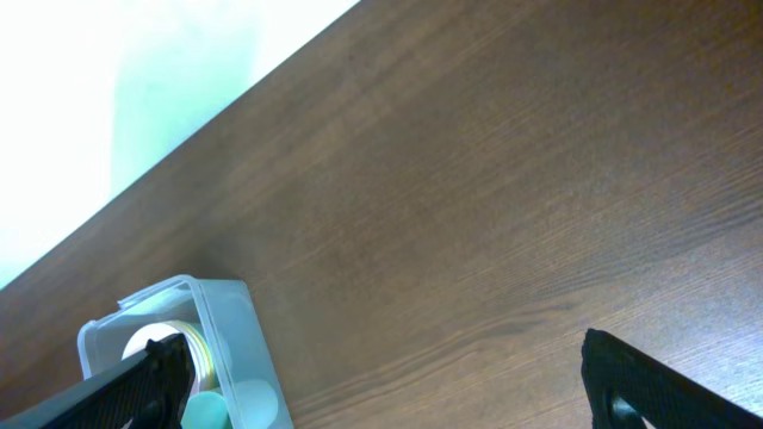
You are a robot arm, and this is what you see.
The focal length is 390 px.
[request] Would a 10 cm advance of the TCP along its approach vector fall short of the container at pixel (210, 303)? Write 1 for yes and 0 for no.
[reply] 1
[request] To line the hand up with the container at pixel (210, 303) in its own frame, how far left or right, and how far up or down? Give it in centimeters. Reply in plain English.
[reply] To center the container at pixel (210, 303) on the tool axis, the gripper moves 17.6 cm to the left and 18.1 cm down.
